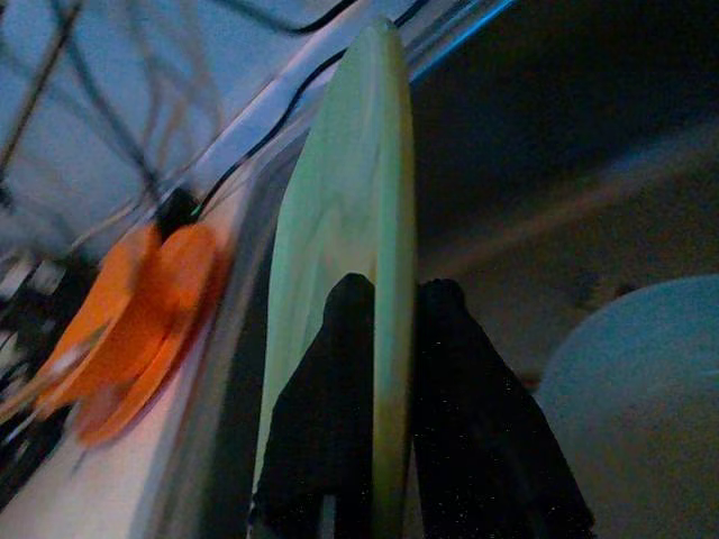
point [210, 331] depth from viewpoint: 34.8 centimetres
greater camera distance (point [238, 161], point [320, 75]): point [238, 161]
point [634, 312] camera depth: 28.0 centimetres
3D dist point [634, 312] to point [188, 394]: 30.7 centimetres
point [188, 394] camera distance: 32.1 centimetres
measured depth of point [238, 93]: 46.3 centimetres
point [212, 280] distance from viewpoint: 38.6 centimetres
